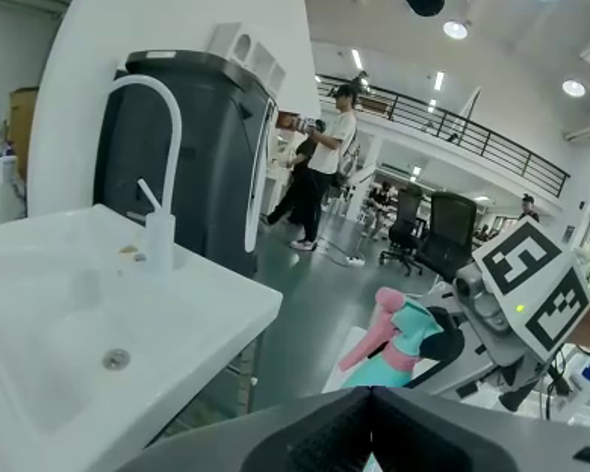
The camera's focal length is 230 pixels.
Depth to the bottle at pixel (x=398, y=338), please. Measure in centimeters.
15 centimeters

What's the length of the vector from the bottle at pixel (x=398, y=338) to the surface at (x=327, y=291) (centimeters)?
156 centimeters

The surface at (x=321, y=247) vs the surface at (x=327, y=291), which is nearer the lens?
the surface at (x=327, y=291)

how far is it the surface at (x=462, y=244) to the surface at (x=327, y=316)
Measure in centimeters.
105 centimeters

